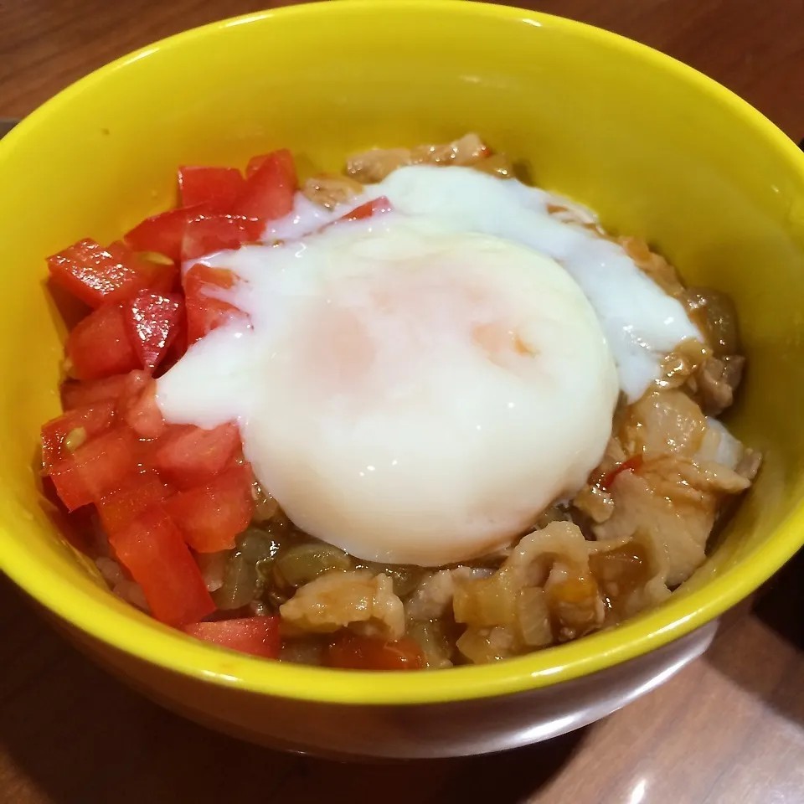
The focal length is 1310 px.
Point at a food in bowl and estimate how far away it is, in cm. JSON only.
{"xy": [394, 411], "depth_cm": 22.1}
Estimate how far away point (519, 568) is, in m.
0.21
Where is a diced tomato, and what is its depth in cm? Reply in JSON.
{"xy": [163, 568], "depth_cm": 21.0}
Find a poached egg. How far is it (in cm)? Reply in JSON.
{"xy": [425, 363], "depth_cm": 22.6}
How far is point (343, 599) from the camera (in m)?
0.21
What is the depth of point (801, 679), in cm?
23.3
